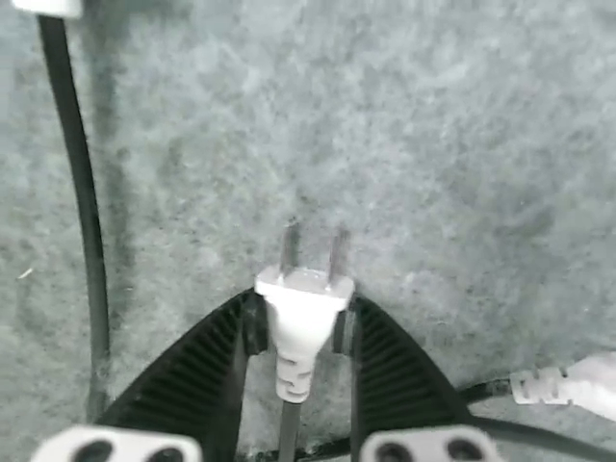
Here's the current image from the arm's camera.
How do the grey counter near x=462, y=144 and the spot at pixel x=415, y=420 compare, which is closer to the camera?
the spot at pixel x=415, y=420
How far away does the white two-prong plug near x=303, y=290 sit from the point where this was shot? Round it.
roughly 11 centimeters
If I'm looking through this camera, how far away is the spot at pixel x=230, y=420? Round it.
roughly 9 centimeters
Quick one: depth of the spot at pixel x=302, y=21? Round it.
roughly 9 centimeters
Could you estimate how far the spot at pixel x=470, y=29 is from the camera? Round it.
roughly 9 centimeters
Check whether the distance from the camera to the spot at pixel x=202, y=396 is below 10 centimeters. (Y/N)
Y
